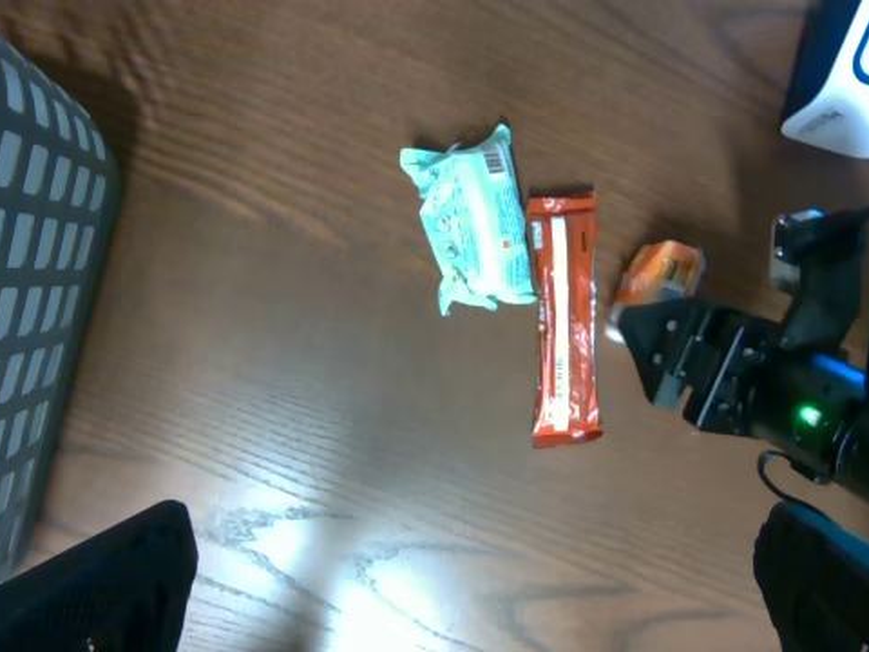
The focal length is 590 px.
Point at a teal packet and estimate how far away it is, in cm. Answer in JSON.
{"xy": [462, 178], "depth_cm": 38.5}
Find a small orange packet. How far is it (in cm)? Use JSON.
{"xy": [560, 216], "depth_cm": 41.2}
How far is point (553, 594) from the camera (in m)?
0.447
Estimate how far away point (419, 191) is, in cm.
42.0
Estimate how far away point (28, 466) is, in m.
0.367
